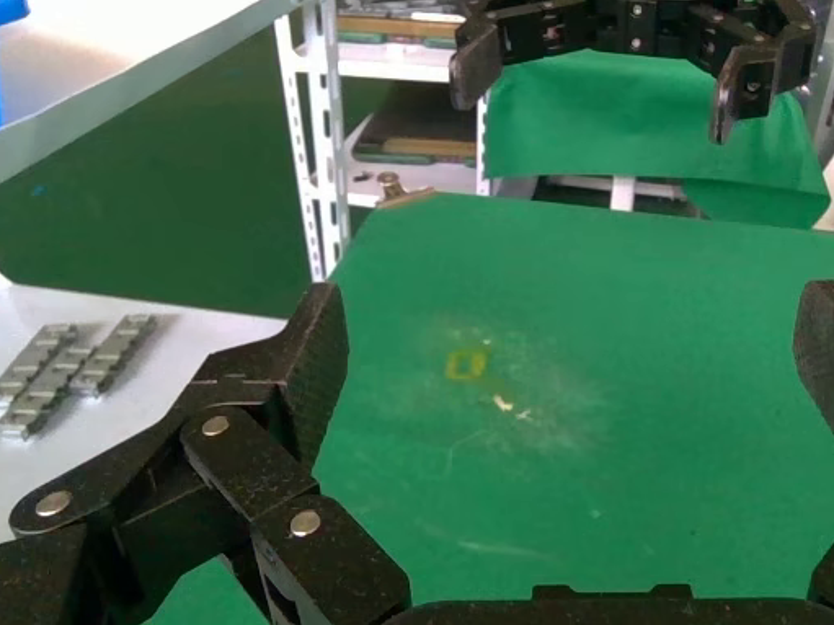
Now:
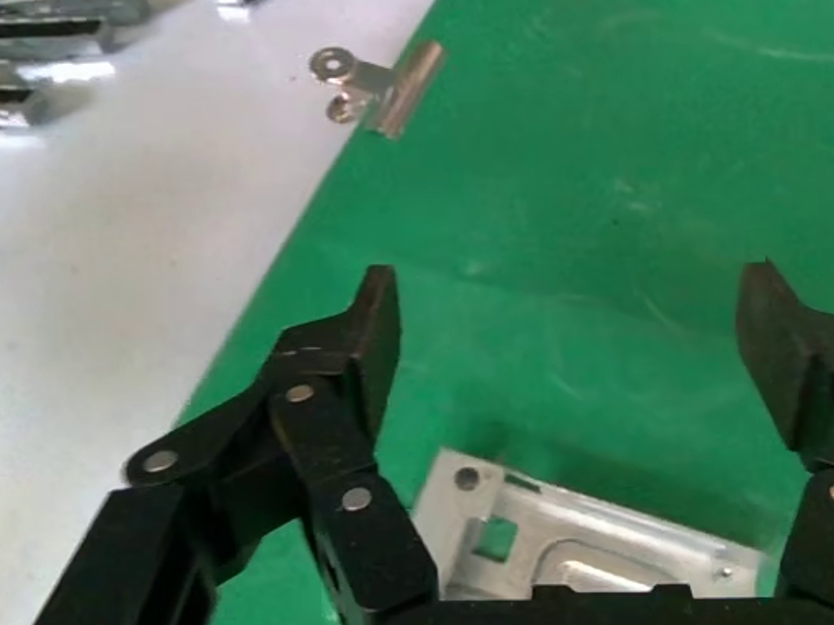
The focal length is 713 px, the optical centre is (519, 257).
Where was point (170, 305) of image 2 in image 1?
out of view
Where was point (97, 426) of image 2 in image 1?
out of view
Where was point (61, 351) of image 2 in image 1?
out of view
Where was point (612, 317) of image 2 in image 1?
out of view
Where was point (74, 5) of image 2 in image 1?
out of view
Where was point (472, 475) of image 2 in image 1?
out of view
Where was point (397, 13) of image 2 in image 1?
hidden
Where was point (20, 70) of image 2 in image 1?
out of view
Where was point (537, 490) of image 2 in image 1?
out of view
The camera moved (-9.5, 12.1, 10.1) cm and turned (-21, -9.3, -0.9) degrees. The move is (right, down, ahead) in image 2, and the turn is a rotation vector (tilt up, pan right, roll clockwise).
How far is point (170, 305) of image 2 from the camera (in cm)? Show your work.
In image 1: out of view, so can't triangulate
Estimated depth ≈ 41.9 cm
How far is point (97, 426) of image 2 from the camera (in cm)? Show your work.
In image 1: out of view, so can't triangulate
Estimated depth ≈ 37.5 cm
